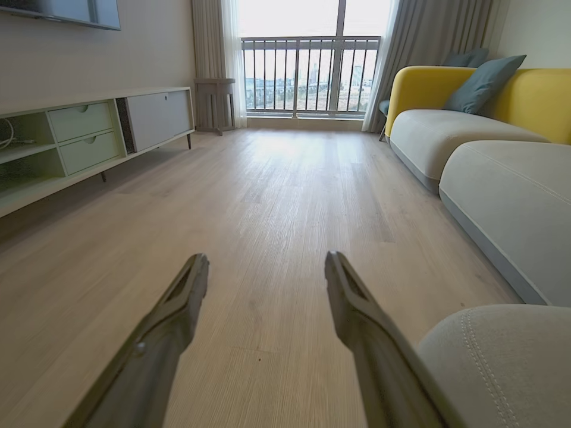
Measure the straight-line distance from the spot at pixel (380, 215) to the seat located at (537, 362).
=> around 1.18 m
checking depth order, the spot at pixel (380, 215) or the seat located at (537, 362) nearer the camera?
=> the seat located at (537, 362)
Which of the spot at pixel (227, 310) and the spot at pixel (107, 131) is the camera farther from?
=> the spot at pixel (107, 131)
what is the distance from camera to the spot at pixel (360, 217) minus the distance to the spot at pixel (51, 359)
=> around 0.76 m
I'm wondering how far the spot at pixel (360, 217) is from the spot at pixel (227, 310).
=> around 0.82 m
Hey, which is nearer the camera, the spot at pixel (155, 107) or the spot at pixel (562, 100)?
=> the spot at pixel (562, 100)
